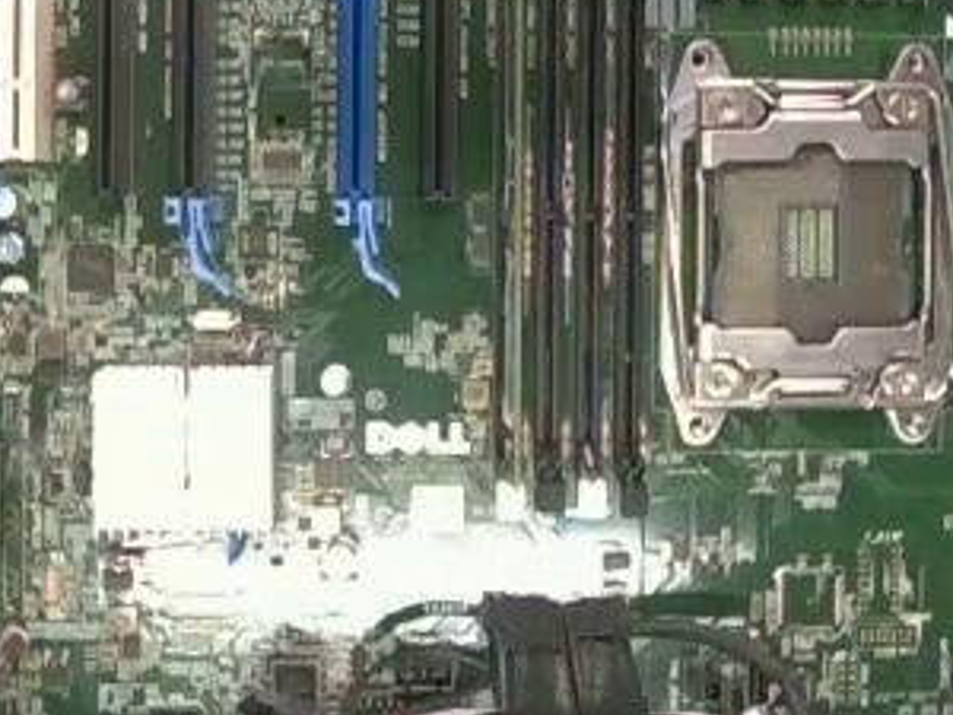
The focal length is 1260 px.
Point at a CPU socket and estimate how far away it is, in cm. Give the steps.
Location: (814, 287)
Opposite edges: (816, 81), (816, 408)
Size in the image = 408 - 81 = 327 px
Physical size ≈ 8.5 cm
Distance from the camera = focal length · physical size / size in the image = 1260 · 8.5 / 327 = 32.8 cm
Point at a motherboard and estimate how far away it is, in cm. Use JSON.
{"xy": [547, 125], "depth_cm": 32.5}
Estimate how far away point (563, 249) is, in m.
0.33
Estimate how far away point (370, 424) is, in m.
0.32
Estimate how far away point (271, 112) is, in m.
0.32
